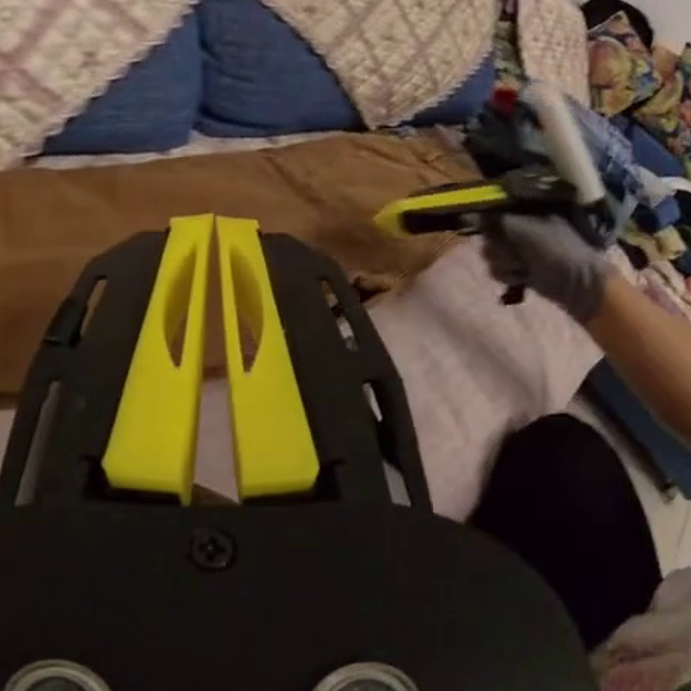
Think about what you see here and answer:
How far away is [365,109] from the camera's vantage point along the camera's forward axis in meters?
1.232

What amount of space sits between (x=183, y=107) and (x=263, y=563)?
1.087 metres

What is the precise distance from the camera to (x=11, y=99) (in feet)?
1.722

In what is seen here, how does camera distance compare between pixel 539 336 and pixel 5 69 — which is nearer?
pixel 5 69

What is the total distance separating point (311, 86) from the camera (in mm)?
1056

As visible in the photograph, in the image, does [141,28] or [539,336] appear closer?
[141,28]

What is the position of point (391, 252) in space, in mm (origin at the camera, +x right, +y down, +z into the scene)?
(106, -201, 960)

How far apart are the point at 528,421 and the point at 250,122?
101.4 cm

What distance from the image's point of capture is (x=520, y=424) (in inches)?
34.93

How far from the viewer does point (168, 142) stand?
90.8 cm

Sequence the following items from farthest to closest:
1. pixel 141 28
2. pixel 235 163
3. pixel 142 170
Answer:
pixel 235 163 → pixel 142 170 → pixel 141 28

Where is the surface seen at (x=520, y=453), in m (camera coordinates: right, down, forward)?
(0.324, 0.207, 0.785)

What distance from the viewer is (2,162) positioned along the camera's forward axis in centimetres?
58.9

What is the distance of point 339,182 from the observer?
1.086 meters

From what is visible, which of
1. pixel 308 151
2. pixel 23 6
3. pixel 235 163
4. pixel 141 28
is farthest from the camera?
pixel 308 151

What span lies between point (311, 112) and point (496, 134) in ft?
2.066

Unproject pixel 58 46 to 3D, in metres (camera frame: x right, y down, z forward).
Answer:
(-0.516, -0.542, 0.533)

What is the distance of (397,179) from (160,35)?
77.8 cm

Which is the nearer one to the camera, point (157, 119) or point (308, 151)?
point (157, 119)

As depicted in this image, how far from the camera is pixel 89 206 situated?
27.17 inches

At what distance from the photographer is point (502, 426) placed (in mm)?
848

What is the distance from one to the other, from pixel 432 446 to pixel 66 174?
88.3 centimetres

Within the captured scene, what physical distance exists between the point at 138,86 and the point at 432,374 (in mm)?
843
